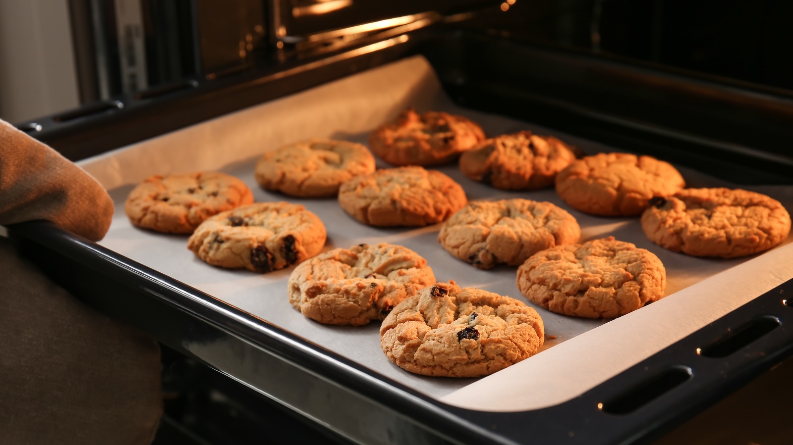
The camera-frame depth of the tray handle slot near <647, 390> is 627 mm.
